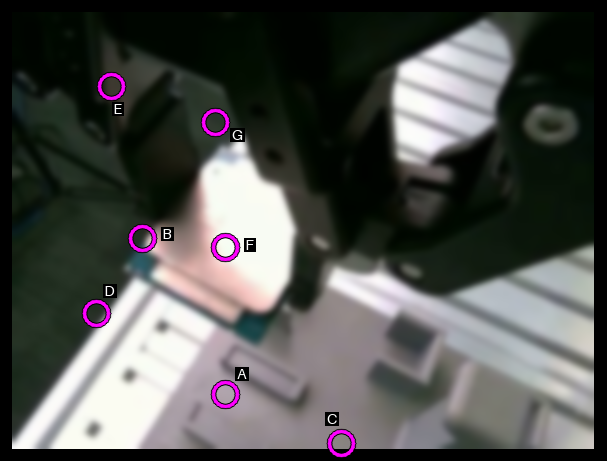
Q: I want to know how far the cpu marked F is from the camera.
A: 0.142 metres
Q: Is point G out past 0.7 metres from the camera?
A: yes
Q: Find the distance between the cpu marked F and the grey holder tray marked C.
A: 0.231 metres
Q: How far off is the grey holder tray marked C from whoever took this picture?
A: 0.328 metres
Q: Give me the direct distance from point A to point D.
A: 0.988 metres
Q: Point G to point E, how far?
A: 1.493 metres
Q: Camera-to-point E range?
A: 0.095 metres
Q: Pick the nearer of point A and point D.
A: point A
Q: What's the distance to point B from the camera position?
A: 1.323 metres
